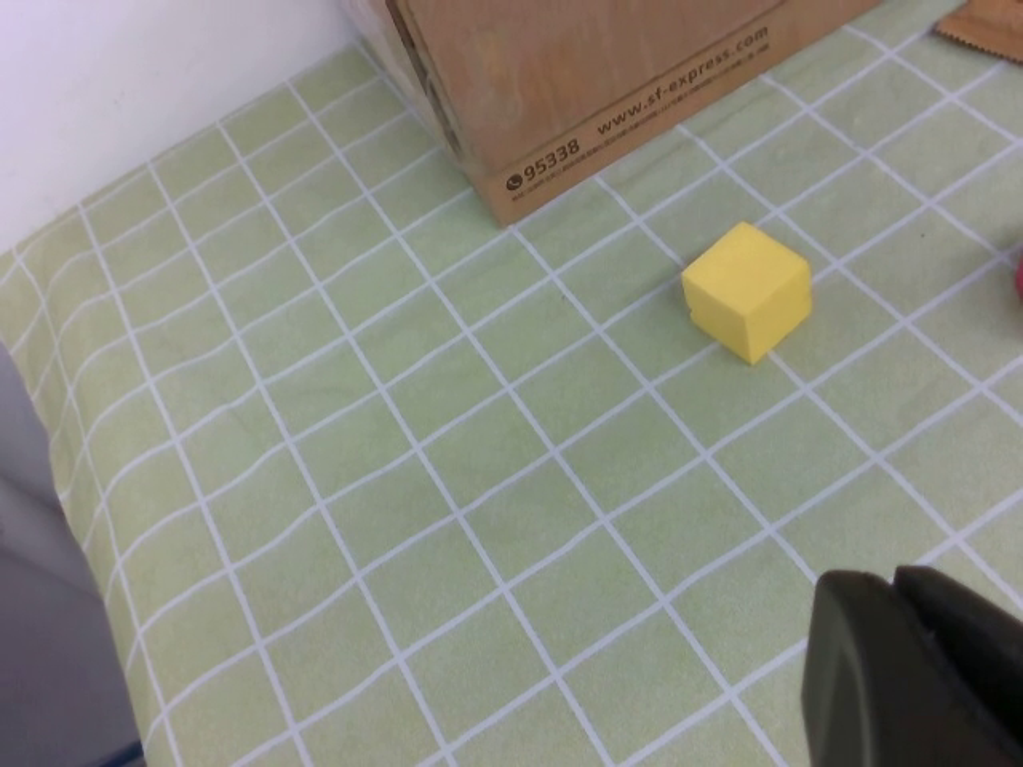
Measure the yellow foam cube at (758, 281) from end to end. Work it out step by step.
True size ~ 4.9 cm
Endpoints: (705, 331), (792, 251)
Apparent size = sqrt((792 - 705)**2 + (331 - 251)**2) = 118 px
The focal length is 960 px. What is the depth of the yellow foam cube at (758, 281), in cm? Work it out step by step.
Depth = focal length * true size / apparent size = 960 * 4.9 / 118 = 39.9 cm
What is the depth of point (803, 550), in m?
0.358
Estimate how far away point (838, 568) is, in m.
0.351
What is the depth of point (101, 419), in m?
0.489
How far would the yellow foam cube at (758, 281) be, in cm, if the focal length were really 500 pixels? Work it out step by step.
Depth = focal length * true size / apparent size = 500 * 4.9 / 118 = 20.8 cm
